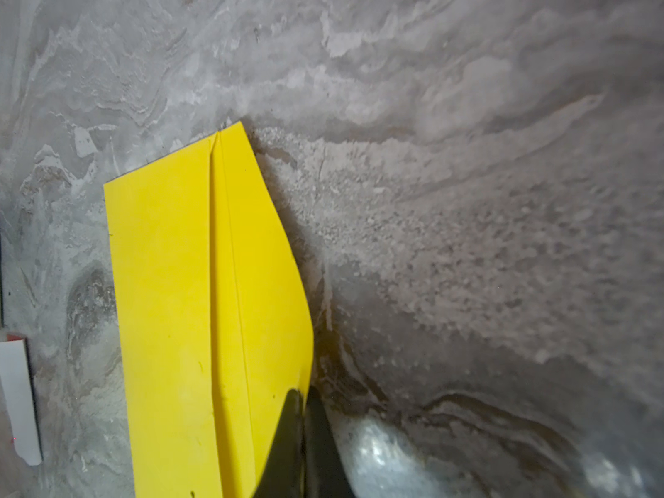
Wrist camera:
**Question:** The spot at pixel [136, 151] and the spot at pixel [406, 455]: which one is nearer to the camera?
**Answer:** The spot at pixel [406, 455]

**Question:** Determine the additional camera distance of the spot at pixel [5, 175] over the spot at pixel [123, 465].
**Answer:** Approx. 8.2cm

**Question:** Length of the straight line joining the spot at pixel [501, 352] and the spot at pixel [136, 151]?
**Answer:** Approx. 18.8cm

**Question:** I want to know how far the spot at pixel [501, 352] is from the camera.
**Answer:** Approx. 8.0cm

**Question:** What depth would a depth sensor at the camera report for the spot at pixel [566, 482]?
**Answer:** Approx. 7.6cm

